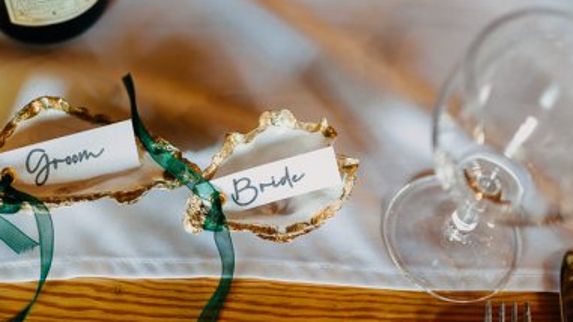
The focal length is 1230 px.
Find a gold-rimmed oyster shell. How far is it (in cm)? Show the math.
Pixel: (66, 124)
Edge pixels: (5, 125), (172, 188)
Apparent size = sqrt((172 - 5)^2 + (188 - 125)^2) = 178 px
Physical size ≈ 8.1 cm
Distance = focal length * physical size / apparent size = 1230 * 8.1 / 178 = 56.0 cm
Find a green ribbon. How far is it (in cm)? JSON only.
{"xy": [11, 243], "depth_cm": 56.4}
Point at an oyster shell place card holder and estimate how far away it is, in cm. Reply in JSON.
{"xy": [72, 155], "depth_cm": 55.4}
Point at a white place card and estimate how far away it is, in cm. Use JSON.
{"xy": [72, 155], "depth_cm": 55.4}
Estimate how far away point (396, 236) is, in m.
0.570
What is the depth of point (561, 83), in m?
0.480
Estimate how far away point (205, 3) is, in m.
0.642
